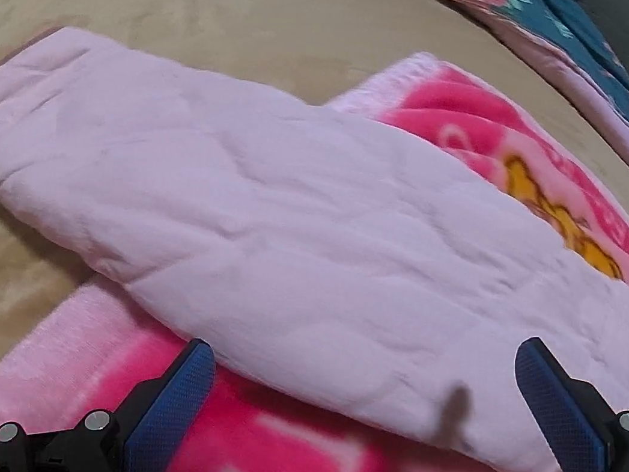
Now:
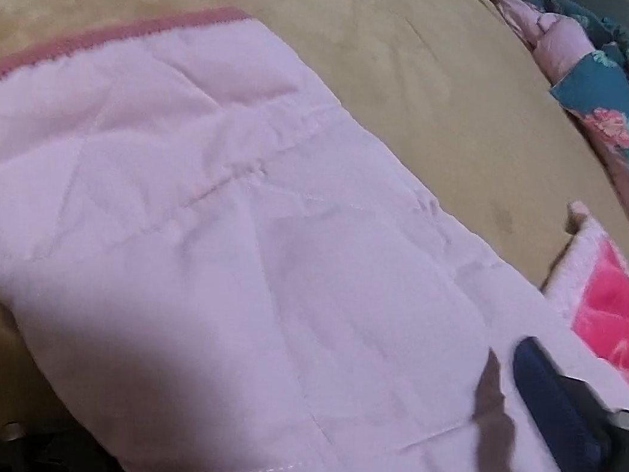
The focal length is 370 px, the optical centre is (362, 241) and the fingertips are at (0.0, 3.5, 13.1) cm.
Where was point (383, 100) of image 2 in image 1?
[171, 35]
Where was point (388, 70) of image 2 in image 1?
[182, 15]
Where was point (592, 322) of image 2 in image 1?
[406, 116]
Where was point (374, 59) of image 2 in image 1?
[171, 14]
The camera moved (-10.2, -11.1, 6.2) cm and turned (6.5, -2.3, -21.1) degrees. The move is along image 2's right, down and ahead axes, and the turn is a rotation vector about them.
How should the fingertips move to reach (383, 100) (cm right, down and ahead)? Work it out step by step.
In image 1: (171, 35)
Lens distortion: too large to triangulate
Depth by eye ≈ 23.1 cm
Right of the camera ≈ 1.4 cm
Down from the camera ≈ -9.3 cm
Offset = (right, down, depth) − fingertips = (1.4, -9.3, 23.1) − (0.0, 3.5, 13.1) = (1.4, -12.8, 10.0) cm
Would the fingertips close on that exact spot? no
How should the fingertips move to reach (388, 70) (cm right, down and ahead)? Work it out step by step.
In image 1: (182, 15)
Lens distortion: too large to triangulate
Depth by eye ≈ 26.0 cm
Right of the camera ≈ 2.0 cm
Down from the camera ≈ -13.0 cm
Offset = (right, down, depth) − fingertips = (2.0, -13.0, 26.0) − (0.0, 3.5, 13.1) = (2.0, -16.5, 12.9) cm
Would the fingertips close on that exact spot? no
